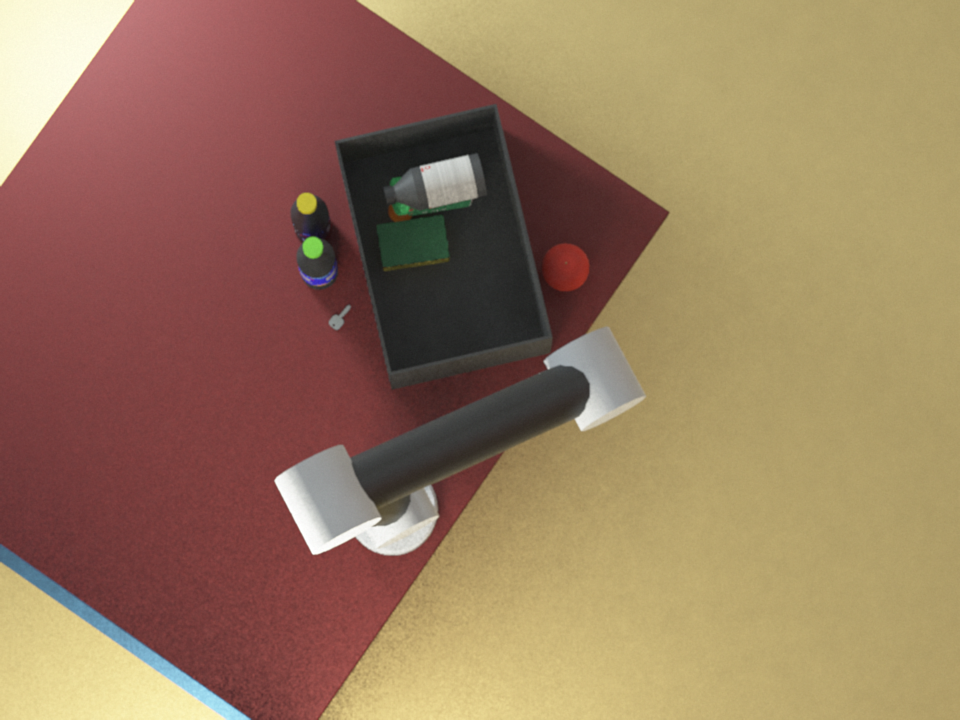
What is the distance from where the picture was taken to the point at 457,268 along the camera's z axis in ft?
18.755

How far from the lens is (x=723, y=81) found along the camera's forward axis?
638.7 centimetres

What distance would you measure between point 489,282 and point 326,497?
78.6cm

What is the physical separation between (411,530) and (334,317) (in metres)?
0.420

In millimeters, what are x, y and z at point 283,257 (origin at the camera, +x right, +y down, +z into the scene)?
(-315, -164, 5722)

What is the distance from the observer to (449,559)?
626.9 cm

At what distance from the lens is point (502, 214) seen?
5729 mm

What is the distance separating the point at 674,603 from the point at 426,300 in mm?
869

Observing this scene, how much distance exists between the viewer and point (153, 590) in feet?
18.530

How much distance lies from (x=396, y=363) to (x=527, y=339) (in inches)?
8.37

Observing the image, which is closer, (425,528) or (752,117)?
(425,528)

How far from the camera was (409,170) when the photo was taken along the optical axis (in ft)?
18.341

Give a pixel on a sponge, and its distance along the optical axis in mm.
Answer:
[413,243], 5682 mm

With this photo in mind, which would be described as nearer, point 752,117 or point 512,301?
point 512,301

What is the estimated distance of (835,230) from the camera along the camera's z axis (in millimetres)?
6350

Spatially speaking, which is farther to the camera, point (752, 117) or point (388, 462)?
point (752, 117)

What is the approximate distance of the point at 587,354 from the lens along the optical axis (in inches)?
207.21

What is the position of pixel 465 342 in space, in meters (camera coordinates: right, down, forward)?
(-0.023, -0.028, 5.700)
